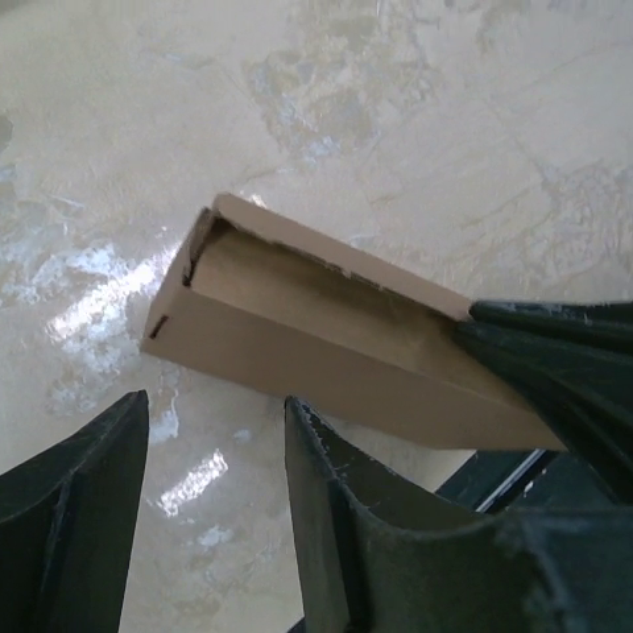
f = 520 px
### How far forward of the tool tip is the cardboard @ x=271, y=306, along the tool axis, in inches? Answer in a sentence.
Depth-wise, along the approach, the cardboard @ x=271, y=306 lies in front of the fingers by 1.6 inches.

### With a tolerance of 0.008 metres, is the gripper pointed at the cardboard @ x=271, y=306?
no

